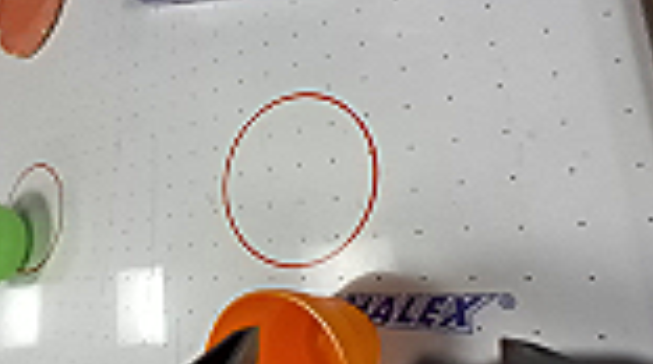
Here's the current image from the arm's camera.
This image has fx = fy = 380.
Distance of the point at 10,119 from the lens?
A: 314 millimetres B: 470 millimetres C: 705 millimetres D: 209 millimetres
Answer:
B
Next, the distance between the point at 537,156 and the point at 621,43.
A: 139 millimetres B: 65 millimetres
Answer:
B
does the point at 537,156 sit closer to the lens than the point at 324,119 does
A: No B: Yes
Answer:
B
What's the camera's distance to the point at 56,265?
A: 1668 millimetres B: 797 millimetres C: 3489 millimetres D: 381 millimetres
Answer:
D
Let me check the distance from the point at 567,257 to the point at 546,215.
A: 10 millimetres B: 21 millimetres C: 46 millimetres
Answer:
B
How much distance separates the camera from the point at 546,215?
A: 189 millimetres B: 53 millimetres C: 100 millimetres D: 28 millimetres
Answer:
A
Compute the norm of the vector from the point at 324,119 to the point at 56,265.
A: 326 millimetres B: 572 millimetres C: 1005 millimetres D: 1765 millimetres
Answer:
A
